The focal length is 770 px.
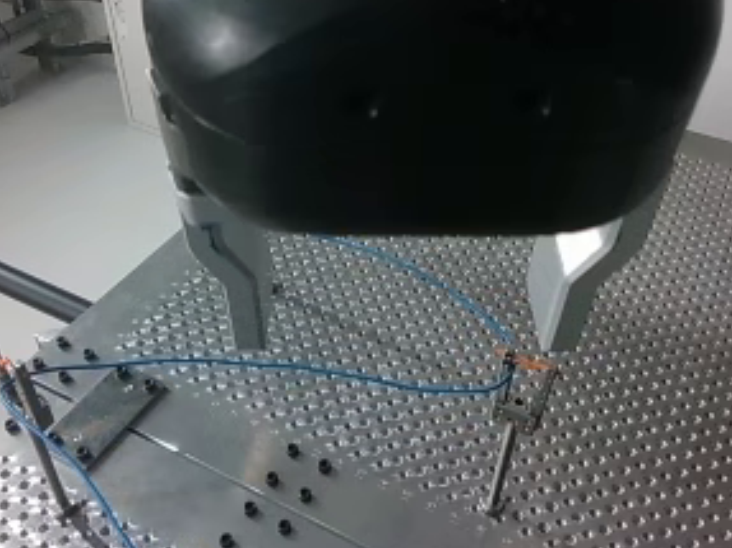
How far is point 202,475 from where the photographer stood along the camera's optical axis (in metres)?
0.601

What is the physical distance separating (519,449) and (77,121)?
2020 mm

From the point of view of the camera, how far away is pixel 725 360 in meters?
0.719

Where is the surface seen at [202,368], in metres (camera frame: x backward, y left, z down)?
(-0.684, 0.145, 0.084)

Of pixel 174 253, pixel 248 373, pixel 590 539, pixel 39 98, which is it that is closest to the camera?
pixel 590 539

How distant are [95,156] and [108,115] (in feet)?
0.717

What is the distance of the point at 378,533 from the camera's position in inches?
22.48

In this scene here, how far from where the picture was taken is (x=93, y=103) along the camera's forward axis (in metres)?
2.380

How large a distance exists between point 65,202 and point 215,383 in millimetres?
1514

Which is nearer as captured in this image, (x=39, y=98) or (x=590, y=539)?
(x=590, y=539)

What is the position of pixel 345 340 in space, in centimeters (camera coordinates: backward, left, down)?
(-71.7, 1.9, 6.2)

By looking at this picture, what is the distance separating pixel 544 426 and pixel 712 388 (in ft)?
0.532

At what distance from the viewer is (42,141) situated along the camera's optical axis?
87.08 inches

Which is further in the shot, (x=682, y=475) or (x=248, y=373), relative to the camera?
(x=248, y=373)

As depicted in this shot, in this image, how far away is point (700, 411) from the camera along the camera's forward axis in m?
0.673

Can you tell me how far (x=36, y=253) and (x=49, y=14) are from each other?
0.914 meters

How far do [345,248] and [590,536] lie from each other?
37.5 centimetres

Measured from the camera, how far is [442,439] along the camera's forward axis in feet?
2.092

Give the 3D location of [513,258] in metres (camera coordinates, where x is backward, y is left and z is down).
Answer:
(-0.815, -0.154, -0.016)

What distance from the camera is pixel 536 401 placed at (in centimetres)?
50.0

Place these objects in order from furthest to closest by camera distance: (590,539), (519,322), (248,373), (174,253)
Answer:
(174,253)
(519,322)
(248,373)
(590,539)

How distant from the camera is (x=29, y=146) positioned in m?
2.188

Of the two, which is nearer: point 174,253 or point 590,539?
point 590,539
